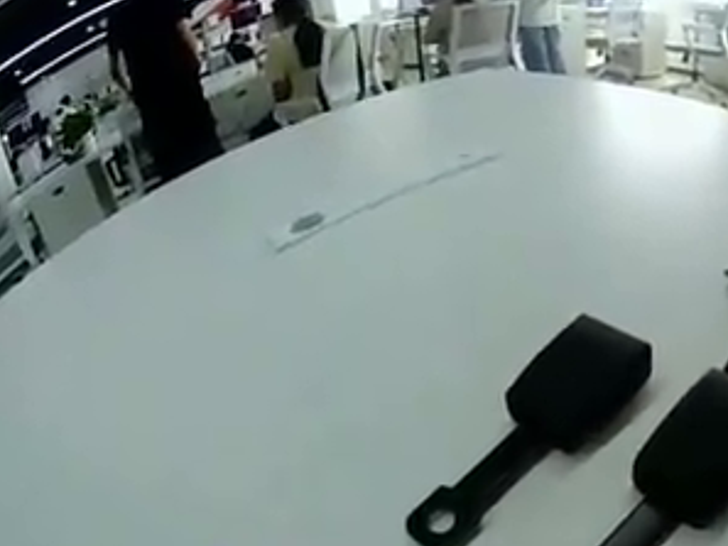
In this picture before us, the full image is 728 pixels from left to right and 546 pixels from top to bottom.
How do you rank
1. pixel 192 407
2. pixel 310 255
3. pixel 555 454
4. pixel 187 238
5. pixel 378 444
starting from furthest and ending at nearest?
1. pixel 187 238
2. pixel 310 255
3. pixel 192 407
4. pixel 378 444
5. pixel 555 454

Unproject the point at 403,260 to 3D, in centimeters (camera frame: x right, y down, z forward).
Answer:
(3.2, -1.0, 42.7)

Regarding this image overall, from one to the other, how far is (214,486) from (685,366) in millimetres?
284

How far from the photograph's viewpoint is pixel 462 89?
94.6cm

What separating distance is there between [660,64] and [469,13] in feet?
5.665

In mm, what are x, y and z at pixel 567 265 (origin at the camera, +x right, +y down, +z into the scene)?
(149, -8, 367)

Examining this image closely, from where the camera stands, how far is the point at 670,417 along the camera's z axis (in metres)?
0.198

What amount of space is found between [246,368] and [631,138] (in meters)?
0.523

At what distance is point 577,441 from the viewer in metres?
0.229

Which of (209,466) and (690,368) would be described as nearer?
(690,368)

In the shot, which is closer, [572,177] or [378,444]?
[378,444]

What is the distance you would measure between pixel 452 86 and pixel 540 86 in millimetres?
175

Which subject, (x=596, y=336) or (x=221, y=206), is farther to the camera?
(x=221, y=206)

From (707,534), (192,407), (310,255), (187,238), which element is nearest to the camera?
(707,534)

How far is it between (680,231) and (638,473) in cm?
26.6

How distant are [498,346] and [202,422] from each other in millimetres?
198

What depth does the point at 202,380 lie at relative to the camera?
0.359m

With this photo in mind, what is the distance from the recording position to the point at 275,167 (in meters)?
0.752

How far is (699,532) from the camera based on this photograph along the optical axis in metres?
0.170

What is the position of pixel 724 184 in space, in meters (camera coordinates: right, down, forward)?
(0.353, -0.109, 0.438)

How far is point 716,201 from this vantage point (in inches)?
16.17

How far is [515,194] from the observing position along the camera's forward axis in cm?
48.8

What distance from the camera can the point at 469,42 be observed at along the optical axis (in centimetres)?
277.4
